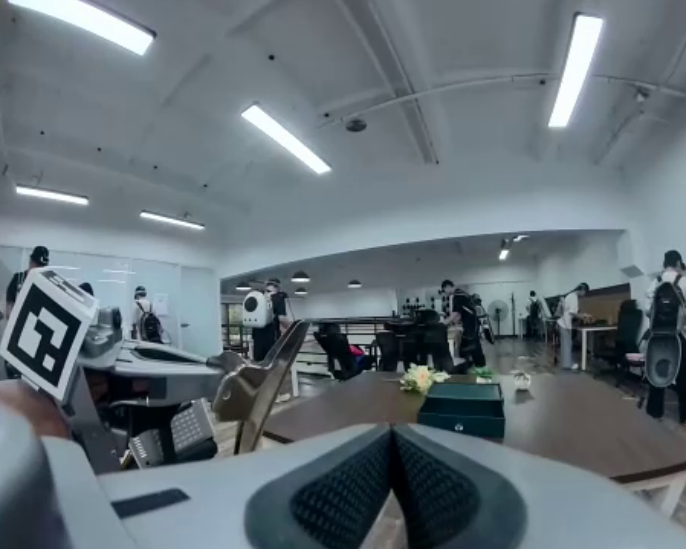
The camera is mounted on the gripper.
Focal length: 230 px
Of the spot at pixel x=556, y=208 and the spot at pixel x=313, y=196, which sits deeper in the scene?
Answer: The spot at pixel x=313, y=196
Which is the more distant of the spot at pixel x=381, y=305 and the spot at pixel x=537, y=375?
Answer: The spot at pixel x=381, y=305
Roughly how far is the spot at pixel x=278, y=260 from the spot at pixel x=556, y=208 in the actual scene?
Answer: Approx. 4.72 metres
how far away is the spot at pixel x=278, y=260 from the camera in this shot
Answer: Approx. 4.66 metres
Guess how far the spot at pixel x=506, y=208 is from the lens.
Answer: Approx. 2.61 metres
